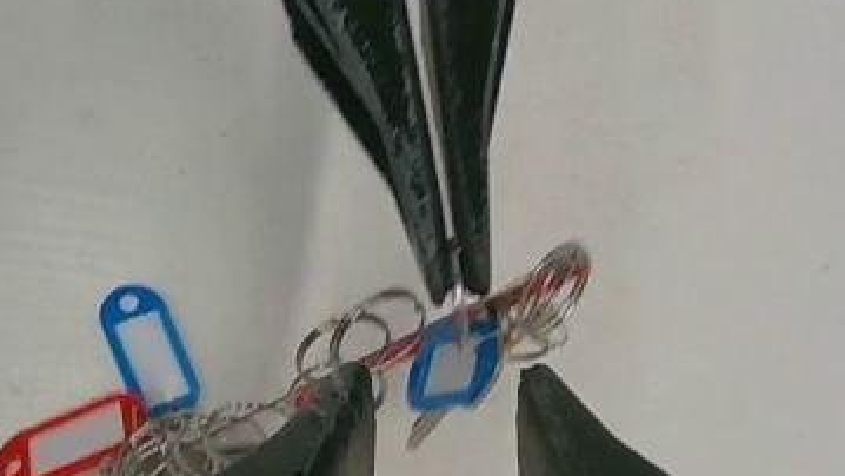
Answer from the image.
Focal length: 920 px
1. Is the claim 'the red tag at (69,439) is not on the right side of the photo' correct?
yes
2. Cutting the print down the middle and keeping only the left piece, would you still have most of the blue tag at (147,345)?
yes
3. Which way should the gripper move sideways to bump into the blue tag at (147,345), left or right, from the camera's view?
left
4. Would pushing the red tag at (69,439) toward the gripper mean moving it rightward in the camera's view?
yes
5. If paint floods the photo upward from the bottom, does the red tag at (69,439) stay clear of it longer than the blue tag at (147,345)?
no
